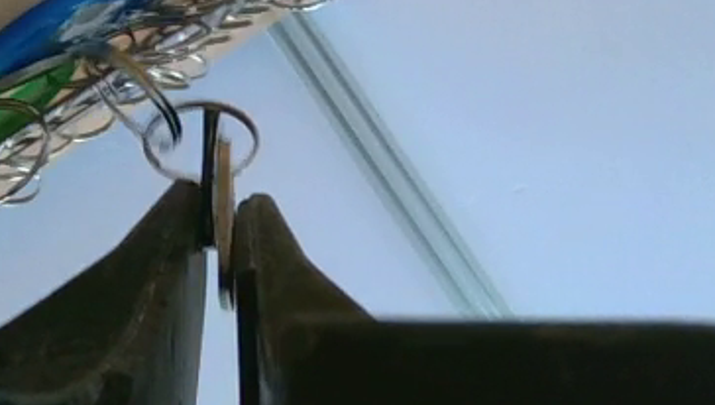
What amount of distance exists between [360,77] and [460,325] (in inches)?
29.56

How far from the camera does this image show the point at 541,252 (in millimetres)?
775

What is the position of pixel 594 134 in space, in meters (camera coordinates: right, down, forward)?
(0.180, -0.055, 0.678)

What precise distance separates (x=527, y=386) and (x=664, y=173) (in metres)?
0.668

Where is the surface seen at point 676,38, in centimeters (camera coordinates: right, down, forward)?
(21.7, -11.4, 59.8)

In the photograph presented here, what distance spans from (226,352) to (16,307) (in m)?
0.167

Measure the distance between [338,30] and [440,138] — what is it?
13.3 centimetres

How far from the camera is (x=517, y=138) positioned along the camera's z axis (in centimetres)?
71.9

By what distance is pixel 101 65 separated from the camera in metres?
0.144

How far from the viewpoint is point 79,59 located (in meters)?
0.141

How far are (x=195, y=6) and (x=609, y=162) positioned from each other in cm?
57.3

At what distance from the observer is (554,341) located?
36mm

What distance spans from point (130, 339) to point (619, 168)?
2.106 feet

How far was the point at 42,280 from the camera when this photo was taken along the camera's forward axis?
57.8 centimetres

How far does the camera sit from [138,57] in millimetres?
151

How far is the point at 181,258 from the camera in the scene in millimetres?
117

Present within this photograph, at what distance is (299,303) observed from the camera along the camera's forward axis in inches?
3.56

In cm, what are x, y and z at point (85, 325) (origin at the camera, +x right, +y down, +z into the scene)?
(-2.7, 1.2, 8.3)
